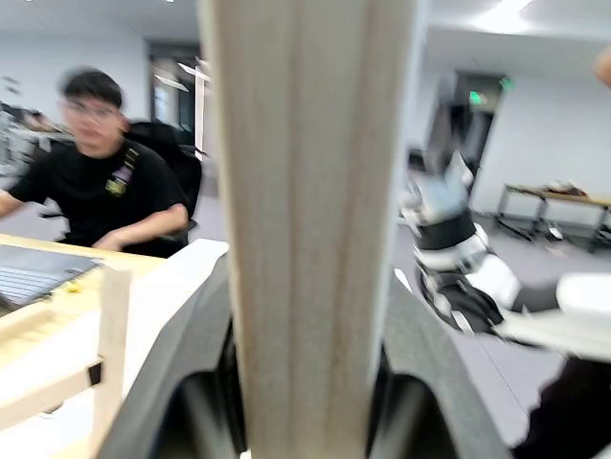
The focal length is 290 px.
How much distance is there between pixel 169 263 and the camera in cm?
83.2

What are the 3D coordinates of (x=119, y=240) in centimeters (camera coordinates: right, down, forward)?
(-63.7, 4.0, 99.0)

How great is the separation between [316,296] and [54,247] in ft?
3.55

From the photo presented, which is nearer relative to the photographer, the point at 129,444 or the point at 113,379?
the point at 129,444

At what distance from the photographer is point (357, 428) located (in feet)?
0.20

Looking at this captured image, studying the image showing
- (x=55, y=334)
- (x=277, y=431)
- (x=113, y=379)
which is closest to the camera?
(x=277, y=431)

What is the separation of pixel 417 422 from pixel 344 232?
38mm

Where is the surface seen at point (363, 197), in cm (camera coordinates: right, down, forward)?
(0.9, -0.5, 4.6)

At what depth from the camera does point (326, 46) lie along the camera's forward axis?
39 mm

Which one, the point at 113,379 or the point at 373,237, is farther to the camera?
the point at 113,379

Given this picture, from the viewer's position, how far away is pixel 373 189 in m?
0.04

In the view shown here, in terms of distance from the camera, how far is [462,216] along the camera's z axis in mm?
331

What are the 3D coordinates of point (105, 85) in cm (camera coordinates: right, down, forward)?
(-66.0, -47.4, 96.5)

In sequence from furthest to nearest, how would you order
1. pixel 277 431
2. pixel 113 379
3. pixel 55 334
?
pixel 55 334 > pixel 113 379 > pixel 277 431

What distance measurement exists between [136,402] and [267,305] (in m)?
0.03

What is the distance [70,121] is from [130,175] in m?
0.24

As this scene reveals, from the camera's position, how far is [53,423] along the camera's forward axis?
1.157 ft

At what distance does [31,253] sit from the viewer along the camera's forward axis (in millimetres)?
781

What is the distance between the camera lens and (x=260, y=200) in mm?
46

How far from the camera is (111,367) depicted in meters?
0.30

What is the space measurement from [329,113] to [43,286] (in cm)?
84.6

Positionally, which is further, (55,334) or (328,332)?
(55,334)

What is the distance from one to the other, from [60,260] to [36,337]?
1.091ft
